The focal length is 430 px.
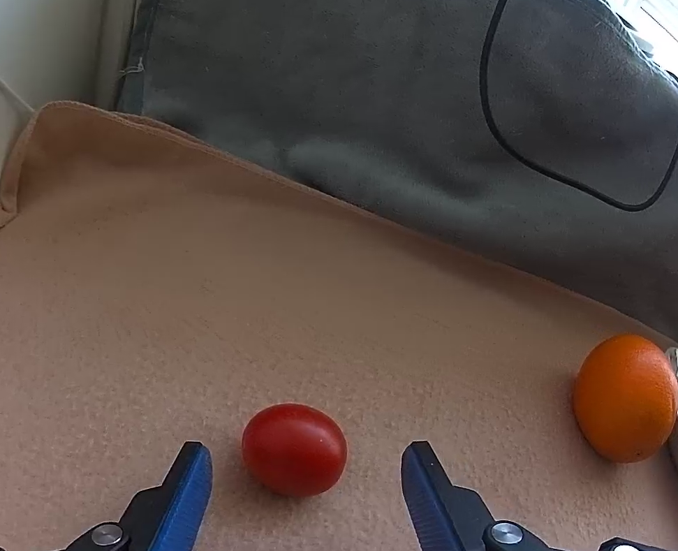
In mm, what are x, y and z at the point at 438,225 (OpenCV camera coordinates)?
(60, -31, 256)

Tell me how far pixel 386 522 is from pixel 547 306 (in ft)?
0.662

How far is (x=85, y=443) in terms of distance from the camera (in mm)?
112

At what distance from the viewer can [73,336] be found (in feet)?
0.457

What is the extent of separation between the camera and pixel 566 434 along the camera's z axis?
196 mm

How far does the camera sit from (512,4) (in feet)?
0.576

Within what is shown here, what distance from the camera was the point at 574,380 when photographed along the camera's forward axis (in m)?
0.231

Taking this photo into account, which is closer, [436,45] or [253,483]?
[253,483]

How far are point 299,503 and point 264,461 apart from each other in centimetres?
2.3

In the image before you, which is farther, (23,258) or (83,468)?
(23,258)

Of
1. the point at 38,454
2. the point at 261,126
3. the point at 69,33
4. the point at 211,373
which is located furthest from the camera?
the point at 261,126

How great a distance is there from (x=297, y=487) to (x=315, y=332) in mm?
77

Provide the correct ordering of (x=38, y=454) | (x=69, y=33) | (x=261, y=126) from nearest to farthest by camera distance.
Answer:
1. (x=38, y=454)
2. (x=69, y=33)
3. (x=261, y=126)

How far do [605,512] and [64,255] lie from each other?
292 millimetres

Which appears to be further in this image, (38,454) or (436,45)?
(436,45)

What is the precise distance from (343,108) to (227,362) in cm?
16.0

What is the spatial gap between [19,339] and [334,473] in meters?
0.126

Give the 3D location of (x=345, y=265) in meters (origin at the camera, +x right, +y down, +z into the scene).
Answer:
(0.003, -0.005, 0.228)

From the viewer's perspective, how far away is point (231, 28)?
20.8 cm

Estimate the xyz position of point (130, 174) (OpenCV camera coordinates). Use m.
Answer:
(-0.110, -0.057, 0.208)

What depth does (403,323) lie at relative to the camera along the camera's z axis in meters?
0.211

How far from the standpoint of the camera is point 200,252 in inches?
7.77

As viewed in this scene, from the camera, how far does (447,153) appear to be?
0.790ft
